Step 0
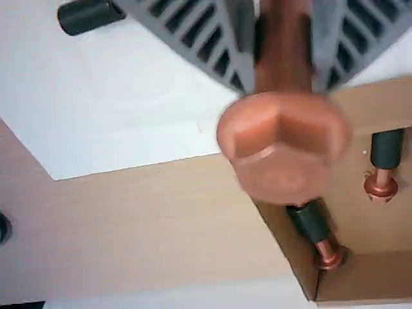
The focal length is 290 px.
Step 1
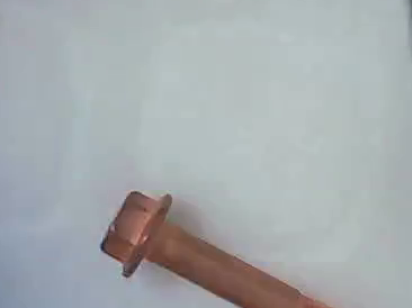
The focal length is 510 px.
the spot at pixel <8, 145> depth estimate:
25.4 cm.
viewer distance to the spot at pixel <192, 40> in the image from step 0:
8.3 cm.
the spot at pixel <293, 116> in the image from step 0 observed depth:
7.8 cm.
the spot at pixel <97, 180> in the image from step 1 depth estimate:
25.0 cm.
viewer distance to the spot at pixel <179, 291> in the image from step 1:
24.4 cm.
